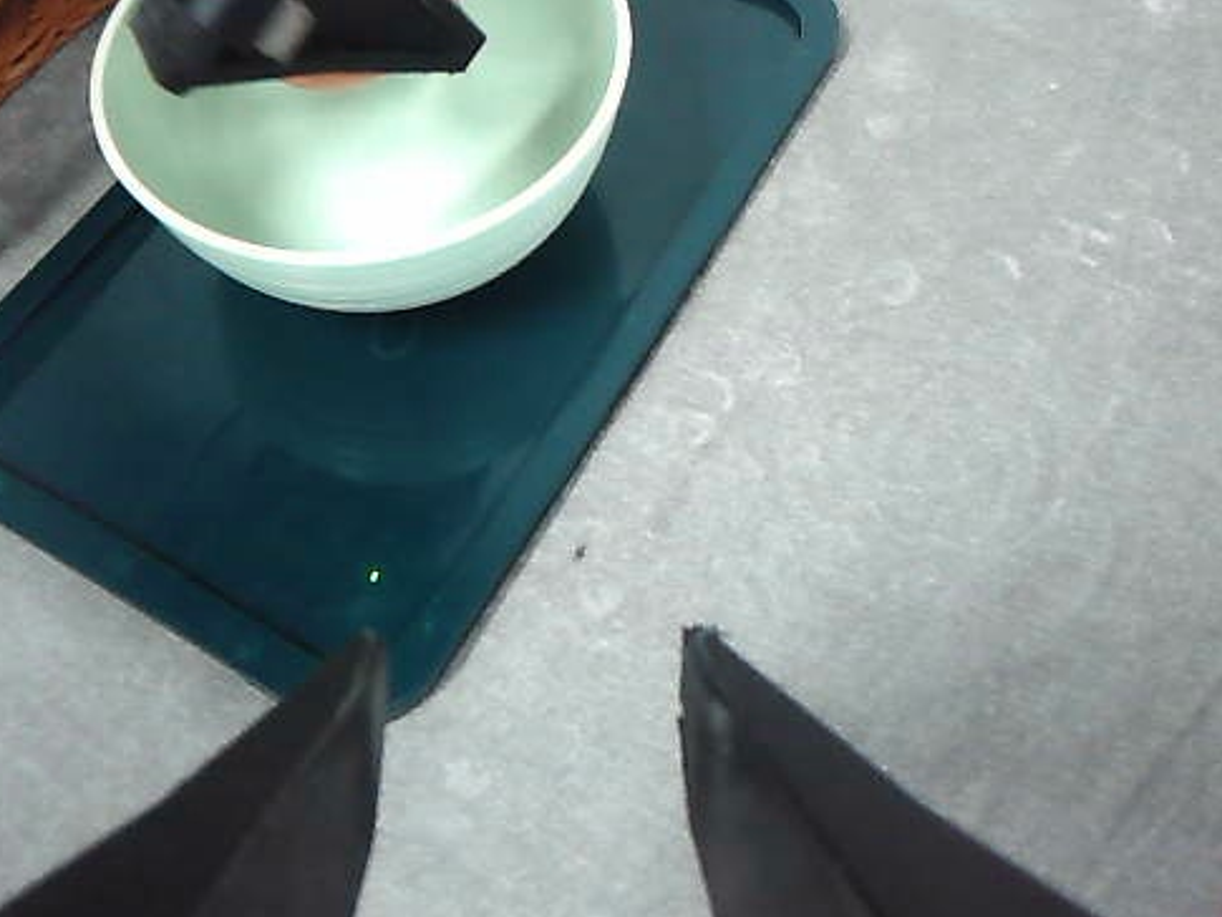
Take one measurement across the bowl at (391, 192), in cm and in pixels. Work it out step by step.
Physical size ≈ 12.5 cm
Edge pixels: (128, 191), (628, 25)
Size in the image = √((628 - 128)² + (191 - 25)²) = 527 px
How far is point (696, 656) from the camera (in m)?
0.118
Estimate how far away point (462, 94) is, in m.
0.332
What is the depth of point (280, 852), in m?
0.086
